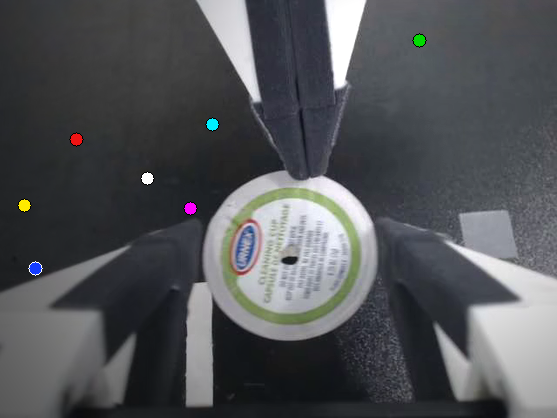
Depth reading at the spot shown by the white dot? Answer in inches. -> 8.1
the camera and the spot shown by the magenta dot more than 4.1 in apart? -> Yep
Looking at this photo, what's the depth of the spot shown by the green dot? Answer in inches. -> 8.9
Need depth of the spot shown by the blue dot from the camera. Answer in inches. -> 7.7
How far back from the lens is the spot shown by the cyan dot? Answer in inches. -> 8.4
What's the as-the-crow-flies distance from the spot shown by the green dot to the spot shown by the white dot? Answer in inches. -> 4.8
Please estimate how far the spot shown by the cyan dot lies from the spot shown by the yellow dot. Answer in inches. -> 3.0
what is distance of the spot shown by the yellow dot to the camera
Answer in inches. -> 8.0
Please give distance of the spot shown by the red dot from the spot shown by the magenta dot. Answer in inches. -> 2.1
